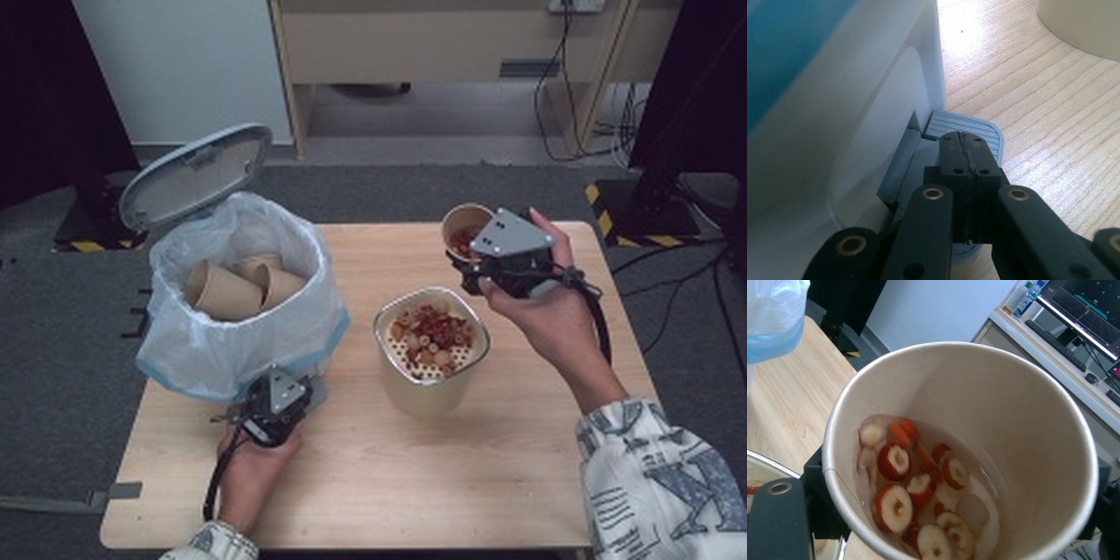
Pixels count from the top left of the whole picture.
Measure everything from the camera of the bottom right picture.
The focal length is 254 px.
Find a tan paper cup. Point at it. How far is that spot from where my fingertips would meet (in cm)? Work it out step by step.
Where the fingertips would meet: pixel (942, 434), depth ~ 11.2 cm
Tan paper cup: pixel (1002, 415), depth ~ 10.6 cm
Forward = object depth - fingertip depth = 10.6 - 11.2 = -0.6 cm
Right of the fingertips ~ 2.5 cm
Down from the fingertips ~ -0.9 cm
Straight-line distance = sqrt(forward**2 + right**2 + down**2) = sqrt((-0.6)**2 + 2.5**2 + (-0.9)**2) = 2.7 cm
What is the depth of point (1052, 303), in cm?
166.7
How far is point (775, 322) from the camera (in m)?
0.221
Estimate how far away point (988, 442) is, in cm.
12.0
